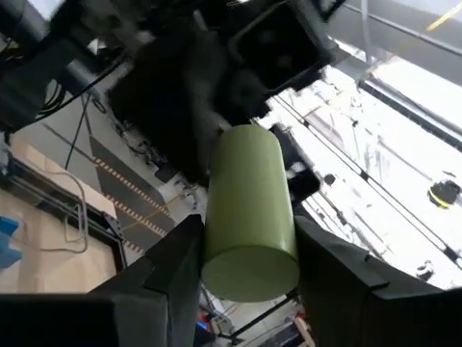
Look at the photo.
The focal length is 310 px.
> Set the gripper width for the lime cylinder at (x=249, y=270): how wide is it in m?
~0.027m.
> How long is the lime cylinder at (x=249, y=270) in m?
~0.064m.
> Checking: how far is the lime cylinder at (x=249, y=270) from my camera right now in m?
~0.090m.
